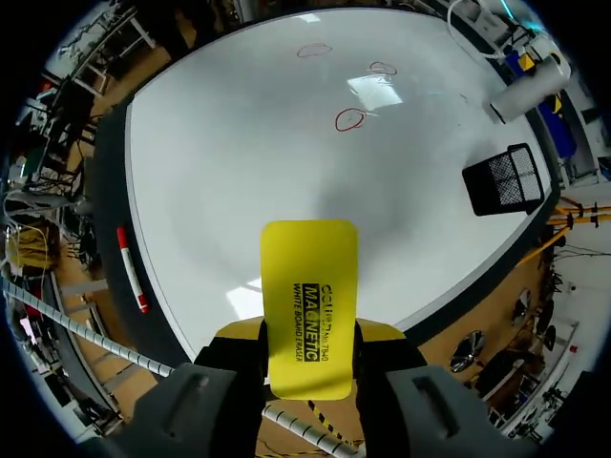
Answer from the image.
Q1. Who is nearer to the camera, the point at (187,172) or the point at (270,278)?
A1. the point at (270,278)

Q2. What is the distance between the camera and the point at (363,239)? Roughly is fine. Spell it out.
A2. twenty-two centimetres

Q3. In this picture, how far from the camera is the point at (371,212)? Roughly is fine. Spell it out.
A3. twenty-two centimetres

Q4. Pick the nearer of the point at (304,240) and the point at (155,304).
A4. the point at (304,240)

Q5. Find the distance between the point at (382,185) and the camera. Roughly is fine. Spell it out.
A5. twenty-two centimetres

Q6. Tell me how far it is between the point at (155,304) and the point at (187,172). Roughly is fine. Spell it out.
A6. twenty centimetres

